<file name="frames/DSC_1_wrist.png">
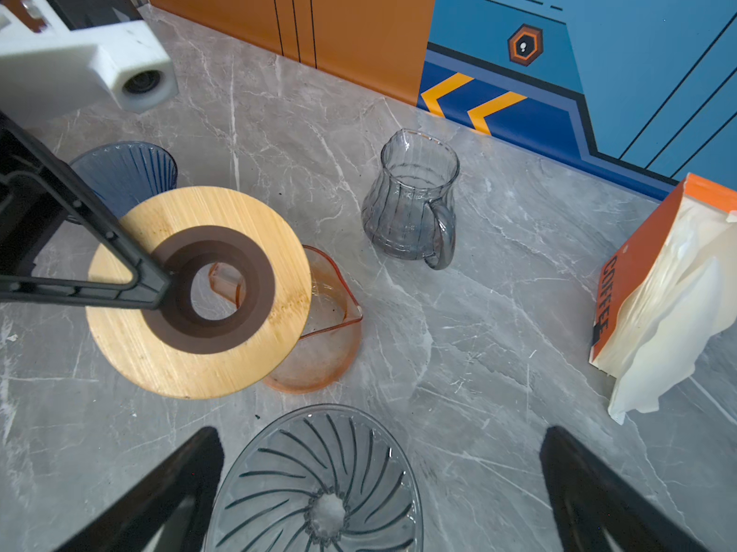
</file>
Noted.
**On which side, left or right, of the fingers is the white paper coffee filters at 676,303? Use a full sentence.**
Relative to the end effector, the white paper coffee filters at 676,303 falls on the right.

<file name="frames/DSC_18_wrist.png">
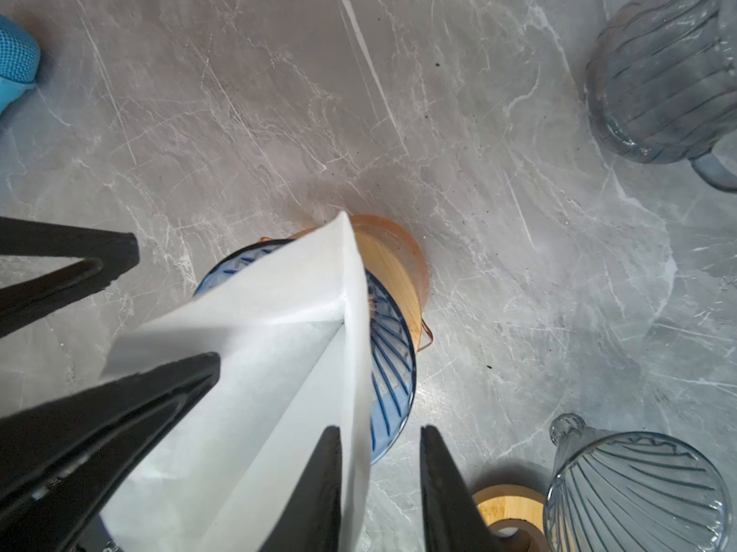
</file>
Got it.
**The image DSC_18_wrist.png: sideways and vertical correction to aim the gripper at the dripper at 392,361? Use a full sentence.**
To center the dripper at 392,361 on the tool axis, the gripper moves 0.4 cm right and 0.1 cm up.

